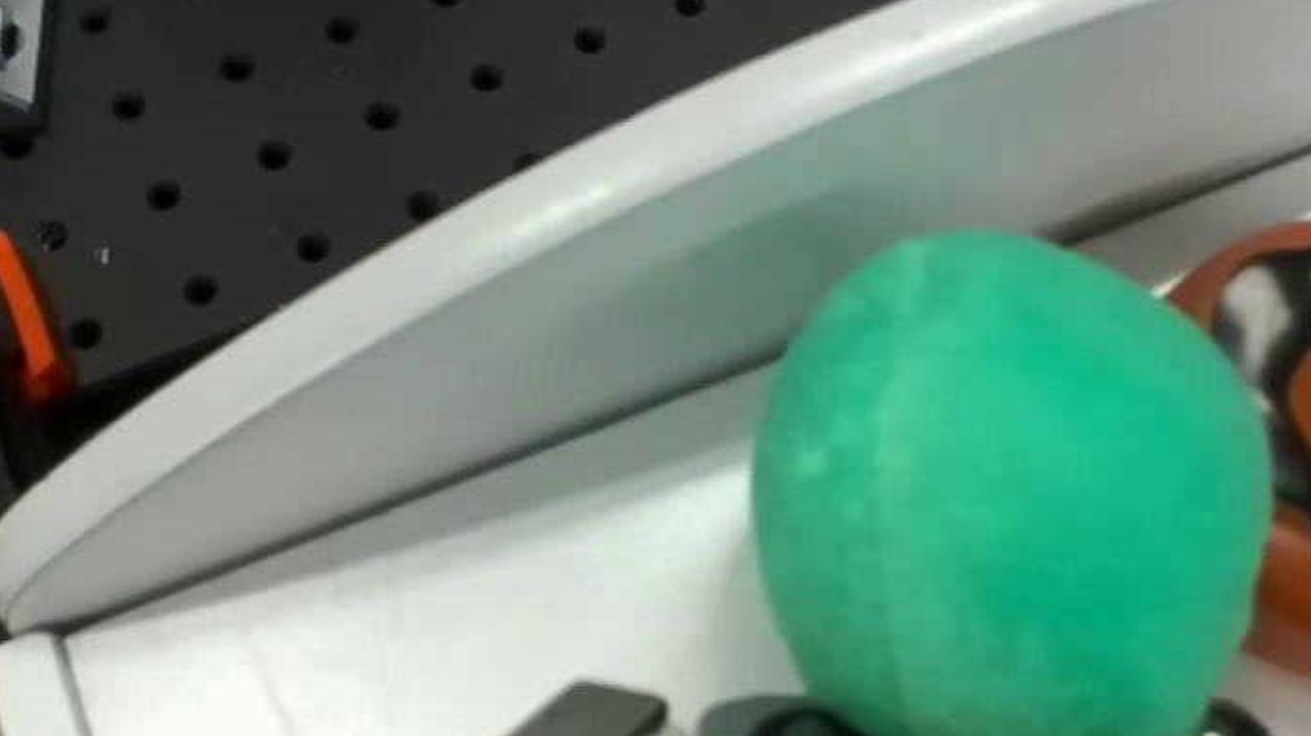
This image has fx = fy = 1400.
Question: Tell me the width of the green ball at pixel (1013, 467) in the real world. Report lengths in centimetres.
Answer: About 5.3 centimetres, judging by the image.

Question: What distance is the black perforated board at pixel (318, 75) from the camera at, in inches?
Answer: Somewhere near 12.6 inches.

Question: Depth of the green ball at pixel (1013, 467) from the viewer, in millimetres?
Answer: The depth is 127 millimetres.

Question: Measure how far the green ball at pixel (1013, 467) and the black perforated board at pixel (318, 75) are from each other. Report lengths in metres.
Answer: 0.244 metres or so.

